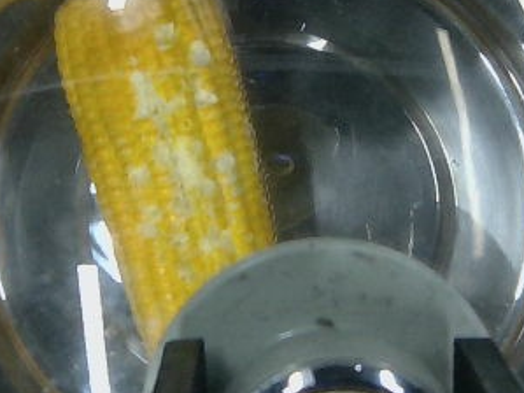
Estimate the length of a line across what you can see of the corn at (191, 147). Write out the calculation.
Physical size ~ 4.9 cm
Opposite edges: (89, 177), (251, 131)
Size in pixels = sqrt((251 - 89)**2 + (177 - 131)**2) = 168 px
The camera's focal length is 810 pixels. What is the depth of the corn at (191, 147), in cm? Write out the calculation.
Distance = focal length * physical size / size in pixels = 810 * 4.9 / 168 = 23.6 cm
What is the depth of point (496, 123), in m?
0.244
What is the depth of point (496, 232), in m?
0.257
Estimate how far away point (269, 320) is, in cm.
14.6
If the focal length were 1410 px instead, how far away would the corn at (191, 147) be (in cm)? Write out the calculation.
Distance = focal length * physical size / size in pixels = 1410 * 4.9 / 168 = 41.1 cm
